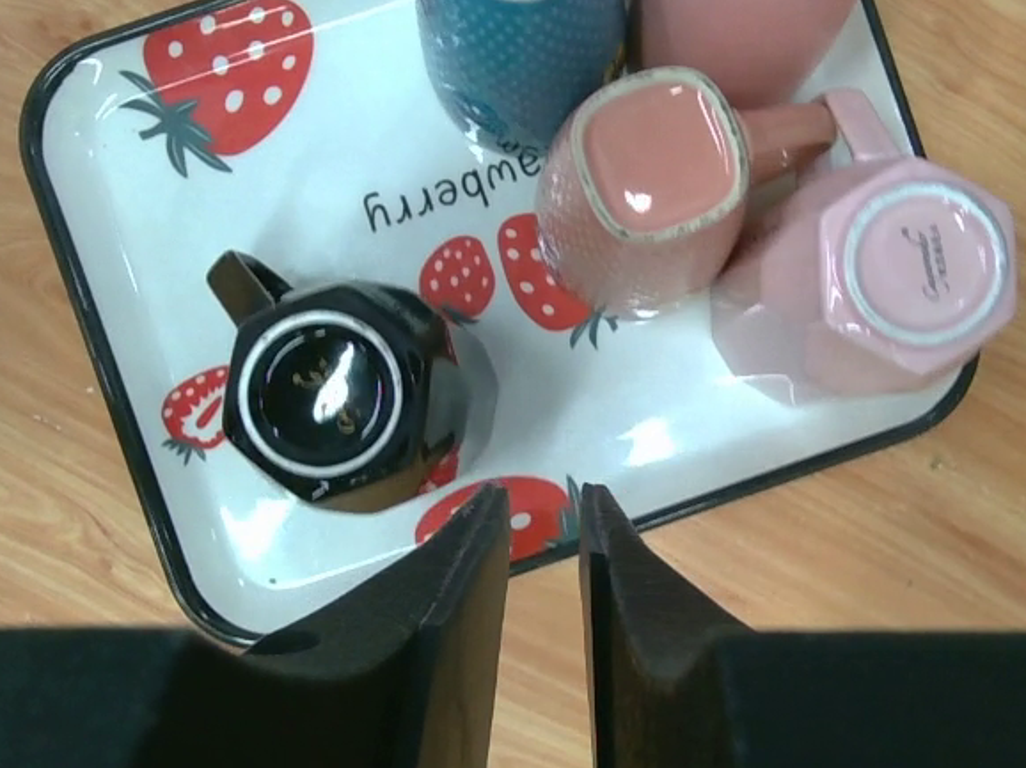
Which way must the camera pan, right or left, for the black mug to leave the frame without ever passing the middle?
right
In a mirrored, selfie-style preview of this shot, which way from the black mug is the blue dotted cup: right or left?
left
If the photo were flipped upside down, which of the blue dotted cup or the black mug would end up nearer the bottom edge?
the blue dotted cup
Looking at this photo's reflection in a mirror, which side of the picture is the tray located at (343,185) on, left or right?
right
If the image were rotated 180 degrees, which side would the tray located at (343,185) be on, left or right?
right
